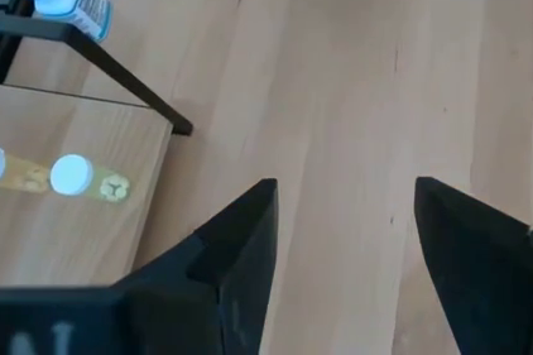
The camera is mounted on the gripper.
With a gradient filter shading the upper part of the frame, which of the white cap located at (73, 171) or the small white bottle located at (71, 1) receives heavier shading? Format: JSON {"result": "the small white bottle"}
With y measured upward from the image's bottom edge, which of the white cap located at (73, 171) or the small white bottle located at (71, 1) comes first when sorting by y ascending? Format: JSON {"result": "the white cap"}
